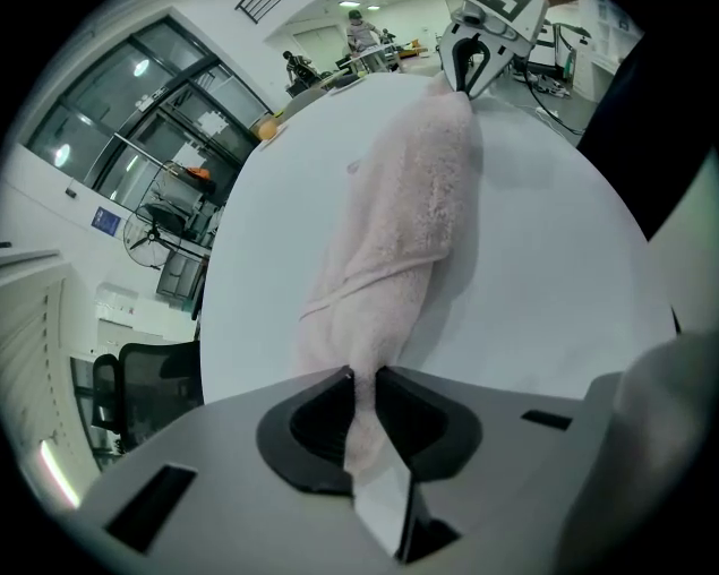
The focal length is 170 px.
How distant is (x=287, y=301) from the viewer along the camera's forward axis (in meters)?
0.18

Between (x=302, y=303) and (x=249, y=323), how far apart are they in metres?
0.10

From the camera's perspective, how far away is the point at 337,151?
0.725 ft

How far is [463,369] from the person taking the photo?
0.304ft

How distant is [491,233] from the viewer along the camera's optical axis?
0.343ft

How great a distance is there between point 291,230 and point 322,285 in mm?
109

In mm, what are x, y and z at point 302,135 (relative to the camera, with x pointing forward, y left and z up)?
(325, 142, 379)

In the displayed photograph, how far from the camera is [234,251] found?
27.8 centimetres

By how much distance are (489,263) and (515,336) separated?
0.05 metres

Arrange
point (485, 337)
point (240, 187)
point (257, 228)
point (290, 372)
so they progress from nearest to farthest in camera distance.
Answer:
point (485, 337) < point (290, 372) < point (257, 228) < point (240, 187)

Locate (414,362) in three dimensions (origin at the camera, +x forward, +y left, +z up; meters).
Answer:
(0.109, -0.038, -0.052)

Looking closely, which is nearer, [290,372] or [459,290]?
[459,290]

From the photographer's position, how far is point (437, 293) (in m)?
0.12

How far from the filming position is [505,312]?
3.55 inches

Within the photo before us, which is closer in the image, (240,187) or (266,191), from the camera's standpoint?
(266,191)

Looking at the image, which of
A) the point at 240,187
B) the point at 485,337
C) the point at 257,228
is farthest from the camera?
the point at 240,187

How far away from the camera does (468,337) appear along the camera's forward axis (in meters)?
0.10

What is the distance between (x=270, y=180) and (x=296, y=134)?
20.1 cm

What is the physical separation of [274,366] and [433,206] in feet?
0.70

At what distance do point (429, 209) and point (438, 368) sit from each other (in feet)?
0.38

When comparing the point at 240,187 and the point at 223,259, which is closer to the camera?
the point at 223,259

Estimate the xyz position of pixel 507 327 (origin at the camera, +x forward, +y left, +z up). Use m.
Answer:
(0.087, -0.095, -0.026)

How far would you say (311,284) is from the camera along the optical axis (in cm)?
16.6
